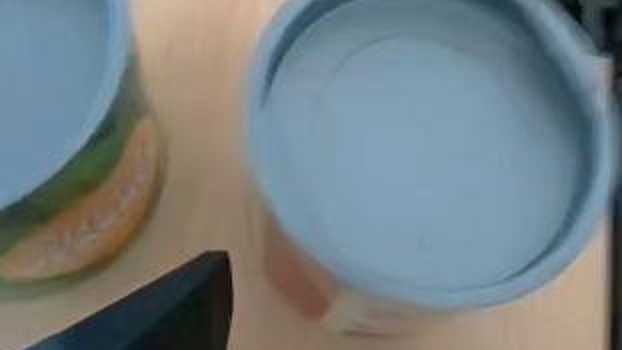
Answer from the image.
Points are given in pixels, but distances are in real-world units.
- spatial distance the spot at (x=149, y=29) to the spot at (x=577, y=337): 13.5 cm.
- depth of the spot at (x=5, y=335): 14.8 cm.
- the spot at (x=273, y=313) distance to camera: 15.2 cm.
- lens-to-spot at (x=287, y=171) distance: 10.7 cm.
- camera-nearest of the spot at (x=577, y=337) and the spot at (x=53, y=181): The spot at (x=53, y=181).
- distance camera to the spot at (x=149, y=29): 17.6 cm.
- depth at the spot at (x=69, y=101): 10.8 cm.
